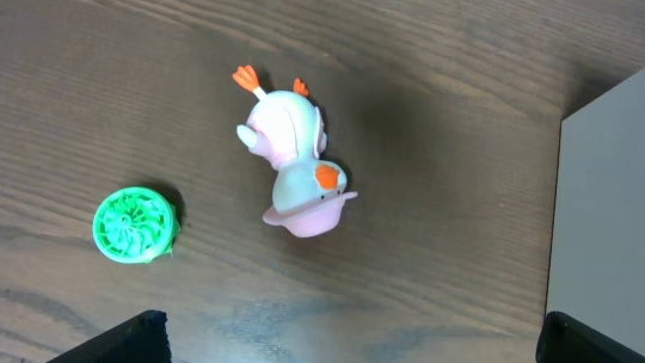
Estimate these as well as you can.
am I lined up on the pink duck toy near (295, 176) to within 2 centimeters no
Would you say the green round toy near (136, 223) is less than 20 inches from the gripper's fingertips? yes
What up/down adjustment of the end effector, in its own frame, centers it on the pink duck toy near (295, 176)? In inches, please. down by 1.1
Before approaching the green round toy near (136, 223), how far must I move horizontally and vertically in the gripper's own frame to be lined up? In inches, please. left by 5.5; down by 2.3
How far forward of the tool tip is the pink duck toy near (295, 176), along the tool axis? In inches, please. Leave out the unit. 6.4
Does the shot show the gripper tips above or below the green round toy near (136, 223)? below
